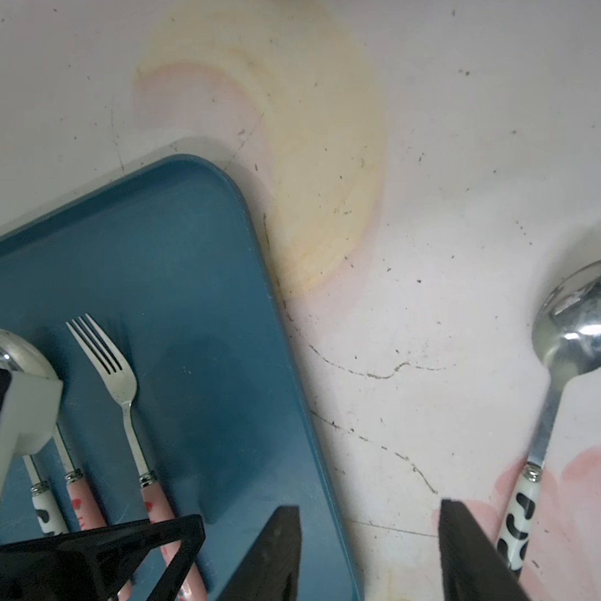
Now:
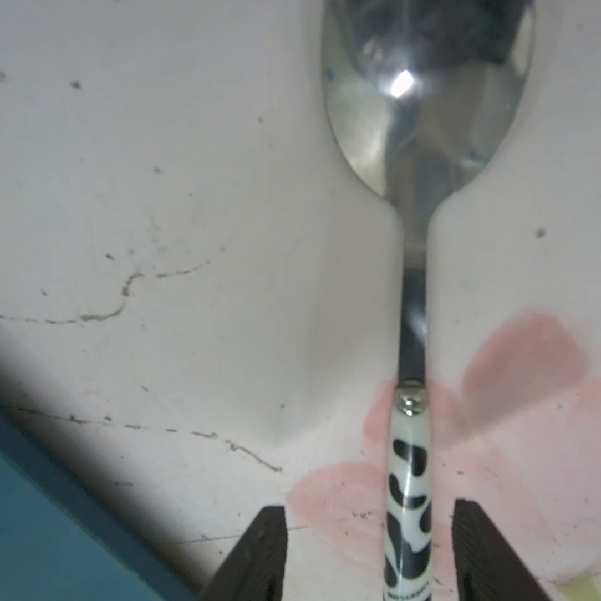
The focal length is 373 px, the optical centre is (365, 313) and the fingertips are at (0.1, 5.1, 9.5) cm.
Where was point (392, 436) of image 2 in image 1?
[515, 491]
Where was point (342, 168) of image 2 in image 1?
[528, 348]
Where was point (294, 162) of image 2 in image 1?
[505, 338]
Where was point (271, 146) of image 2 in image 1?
[497, 328]
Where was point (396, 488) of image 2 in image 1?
[511, 523]
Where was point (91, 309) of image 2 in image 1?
[375, 372]
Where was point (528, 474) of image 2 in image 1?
[590, 546]
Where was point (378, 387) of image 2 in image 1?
[511, 461]
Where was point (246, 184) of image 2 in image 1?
[479, 340]
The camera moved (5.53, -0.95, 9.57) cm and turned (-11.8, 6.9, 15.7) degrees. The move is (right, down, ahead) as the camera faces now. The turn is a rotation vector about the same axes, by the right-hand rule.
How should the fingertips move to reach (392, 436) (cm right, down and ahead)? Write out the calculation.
In image 1: (515, 491)
Lens distortion: small
Corrected for the turn = (515, 491) rotated by (11.8, -6.9, -15.7) degrees = (486, 364)
Shift in x = 486 - 392 = 94 px
Pixels from centre = 486 - 365 = 121 px
Depth = (focal length * move right - pixels from centre * move ahead) / shift = (373 * 5.53 - 121 * 9.57) / 94 = (2062.69 - 1157.97) / 94 = 904.72 / 94 = 9.6 cm
Right of the camera: about 0.7 cm
Down from the camera: about 2.9 cm
Offset = (right, down, depth) - fingertips = (0.7, 2.9, 9.6) - (0.1, 5.1, 9.5) = (0.6, -2.2, 0.1) cm
Between the fingers? no
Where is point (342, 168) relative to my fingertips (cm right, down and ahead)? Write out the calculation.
In image 1: (528, 348)
Lens distortion: small
Corrected for the turn = (528, 348) rotated by (11.8, -6.9, -15.7) degrees = (472, 234)
Shift in x = 472 - 342 = 130 px
Pixels from centre = 472 - 365 = 107 px
Depth = (focal length * move right - pixels from centre * move ahead) / shift = (373 * 5.53 - 107 * 9.57) / 130 = (2062.69 - 1023.99) / 130 = 1038.7 / 130 = 8.0 cm
Right of the camera: about -0.5 cm
Down from the camera: about -2.9 cm
Offset = (right, down, depth) - fingertips = (-0.5, -2.9, 8.0) - (0.1, 5.1, 9.5) = (-0.6, -8.0, -1.5) cm
Between the fingers? no
